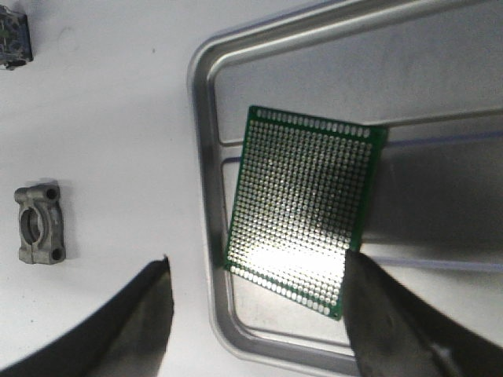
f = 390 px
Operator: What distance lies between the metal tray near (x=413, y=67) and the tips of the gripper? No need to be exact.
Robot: about 4 in
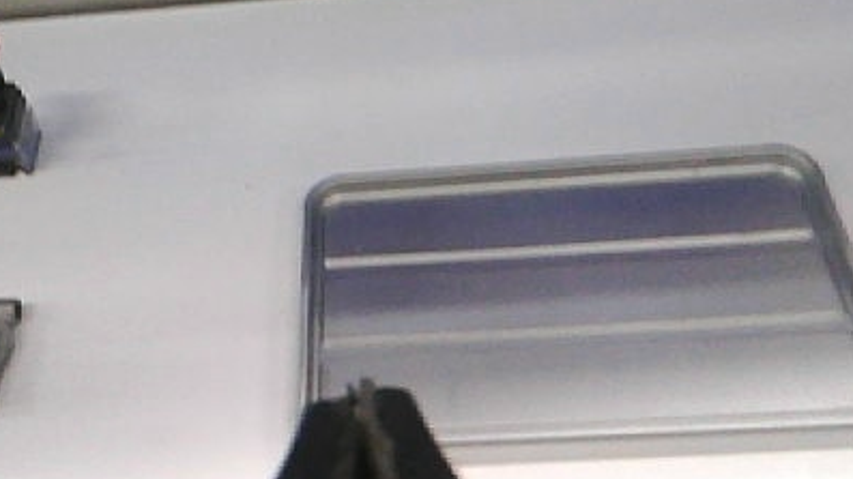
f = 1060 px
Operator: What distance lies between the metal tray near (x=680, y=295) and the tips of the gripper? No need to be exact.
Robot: about 14 in
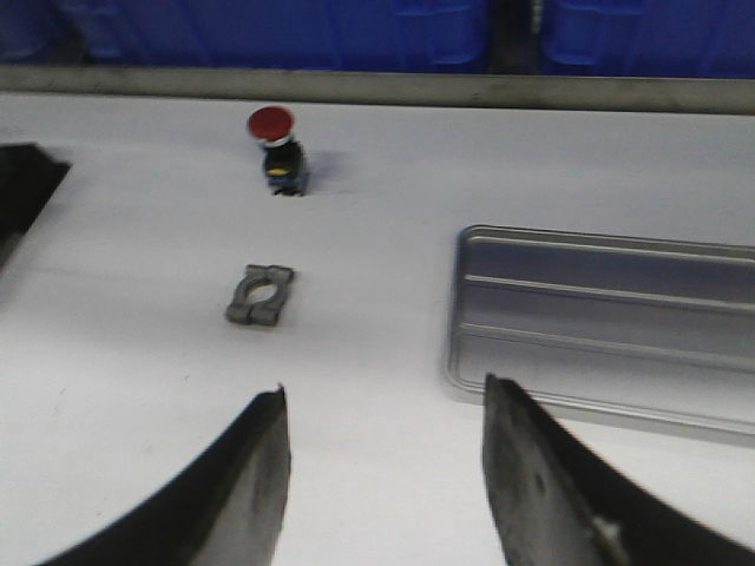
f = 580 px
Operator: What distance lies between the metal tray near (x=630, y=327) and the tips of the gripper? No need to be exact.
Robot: about 14 in
